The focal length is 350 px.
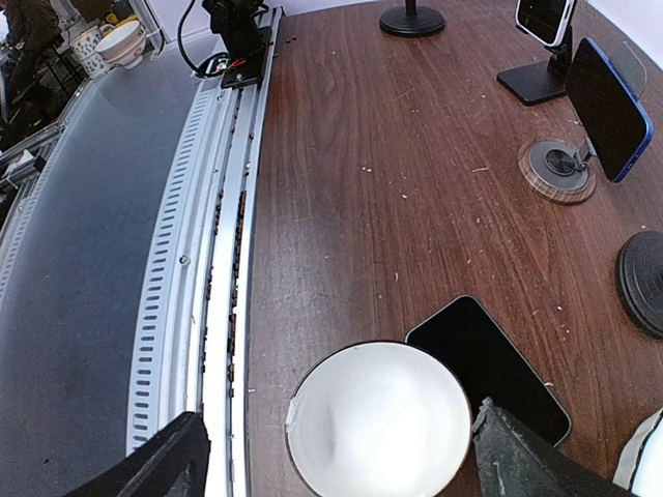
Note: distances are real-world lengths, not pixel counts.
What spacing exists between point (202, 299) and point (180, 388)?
0.090 meters

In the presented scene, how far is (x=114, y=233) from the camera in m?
0.389

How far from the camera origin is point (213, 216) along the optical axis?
0.372 metres

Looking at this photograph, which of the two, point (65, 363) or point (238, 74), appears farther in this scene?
point (238, 74)

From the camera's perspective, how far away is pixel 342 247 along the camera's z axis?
32.5 centimetres

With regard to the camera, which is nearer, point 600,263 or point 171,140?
point 600,263

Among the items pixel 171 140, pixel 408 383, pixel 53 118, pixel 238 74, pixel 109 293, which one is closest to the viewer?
pixel 408 383

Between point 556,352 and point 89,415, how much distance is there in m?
0.450

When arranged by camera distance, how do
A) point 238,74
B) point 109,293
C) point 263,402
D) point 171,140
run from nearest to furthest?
point 263,402
point 109,293
point 171,140
point 238,74

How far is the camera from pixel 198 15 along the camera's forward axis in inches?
24.56

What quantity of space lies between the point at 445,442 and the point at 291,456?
93 mm

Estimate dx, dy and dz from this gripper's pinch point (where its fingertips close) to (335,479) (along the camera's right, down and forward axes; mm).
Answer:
(-3, 87, 89)

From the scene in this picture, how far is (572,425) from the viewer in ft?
0.689

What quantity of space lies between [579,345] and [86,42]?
3.477 ft

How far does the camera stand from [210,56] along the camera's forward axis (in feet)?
1.849

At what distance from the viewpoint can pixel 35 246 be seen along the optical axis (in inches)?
16.45

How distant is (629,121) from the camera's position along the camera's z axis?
0.201 m

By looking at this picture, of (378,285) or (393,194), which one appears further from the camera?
(393,194)

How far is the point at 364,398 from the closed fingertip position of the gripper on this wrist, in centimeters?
11.5

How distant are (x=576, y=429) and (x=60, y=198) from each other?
73.3 centimetres

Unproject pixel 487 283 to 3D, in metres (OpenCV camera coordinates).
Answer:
(0.130, 0.032, 0.284)

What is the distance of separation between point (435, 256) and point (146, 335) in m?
0.291

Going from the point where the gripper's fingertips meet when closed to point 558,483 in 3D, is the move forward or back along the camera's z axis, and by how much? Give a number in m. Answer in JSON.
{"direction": "back", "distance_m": 0.042}

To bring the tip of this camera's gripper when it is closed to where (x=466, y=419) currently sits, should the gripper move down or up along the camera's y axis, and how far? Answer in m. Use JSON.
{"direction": "down", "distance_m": 0.048}

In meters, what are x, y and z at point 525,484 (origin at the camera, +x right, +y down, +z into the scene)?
(0.045, 0.056, 0.061)

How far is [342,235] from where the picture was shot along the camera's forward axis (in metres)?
0.332

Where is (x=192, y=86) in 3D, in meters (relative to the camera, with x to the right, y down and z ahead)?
(-0.248, -0.274, 0.527)
